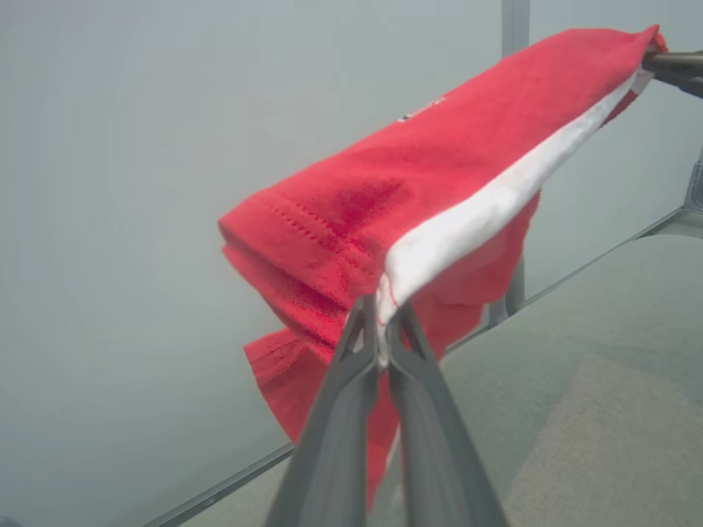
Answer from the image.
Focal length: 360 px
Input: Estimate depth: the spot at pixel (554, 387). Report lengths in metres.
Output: Estimated at 0.320 metres.
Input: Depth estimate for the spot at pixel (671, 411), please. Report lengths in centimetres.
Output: The camera is 27.2 centimetres from the spot at pixel (671, 411).
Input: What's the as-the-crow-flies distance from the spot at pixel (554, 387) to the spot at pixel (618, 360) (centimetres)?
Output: ~8.2 centimetres
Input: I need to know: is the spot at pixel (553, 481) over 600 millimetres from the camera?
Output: No.
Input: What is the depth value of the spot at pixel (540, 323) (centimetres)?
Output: 40.5 centimetres, roughly.
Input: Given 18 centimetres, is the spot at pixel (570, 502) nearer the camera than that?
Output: No.
